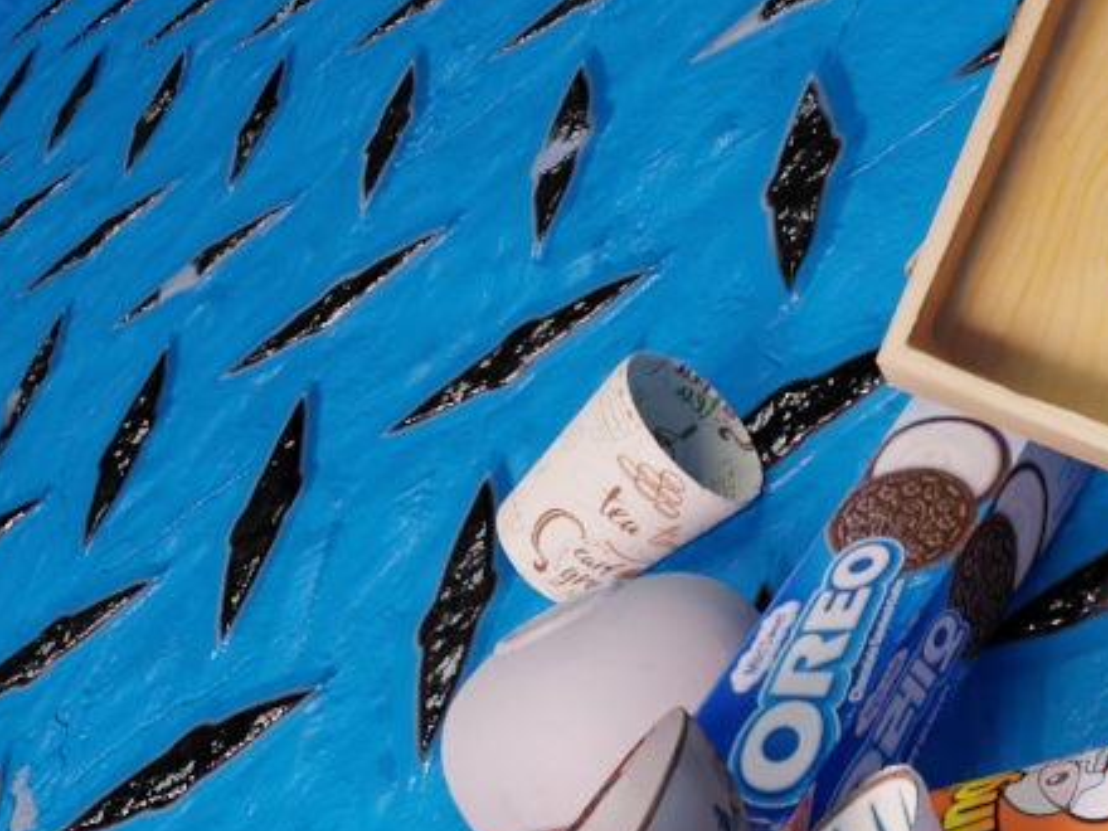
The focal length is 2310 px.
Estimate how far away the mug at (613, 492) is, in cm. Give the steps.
Endpoints: (530, 587), (721, 396)
True span ~ 12.1 cm
Span in the image = sqrt((721 - 530)**2 + (587 - 396)**2) = 270 px
Depth = focal length * true span / span in the image = 2310 * 12.1 / 270 = 103.5 cm
